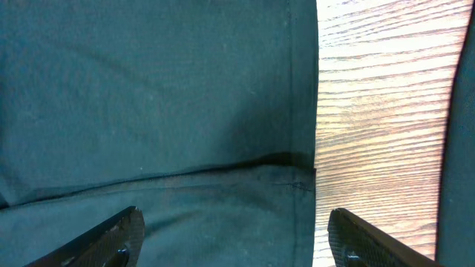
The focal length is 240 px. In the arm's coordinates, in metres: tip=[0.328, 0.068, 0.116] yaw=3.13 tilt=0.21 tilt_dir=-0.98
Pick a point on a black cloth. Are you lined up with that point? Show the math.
Black cloth: at (159, 89)
Spot straight below the gripper: (253, 136)
Gap right in the picture ≈ -0.085 m
Gap up in the picture ≈ 0.040 m
Picture right, in the arm's axes = (cos(yaw), sin(yaw)) = (cos(3.13), sin(3.13)) = (-1.000, 0.012)
Picture up, in the arm's axes = (-sin(yaw), cos(yaw)) = (-0.012, -1.000)
Move = gap right · picture right + gap up · picture up = -0.085 · (-1.000, 0.012) + 0.040 · (-0.012, -1.000) = (0.085, -0.041) m
Target = tip + move = (0.328, 0.068) + (0.085, -0.041) = (0.413, 0.027) m
Distance to move = √(0.085² + (-0.041)²) = 0.094 m
Lined up (within 0.02 m)? 0.094 ≥ 0.02, so no
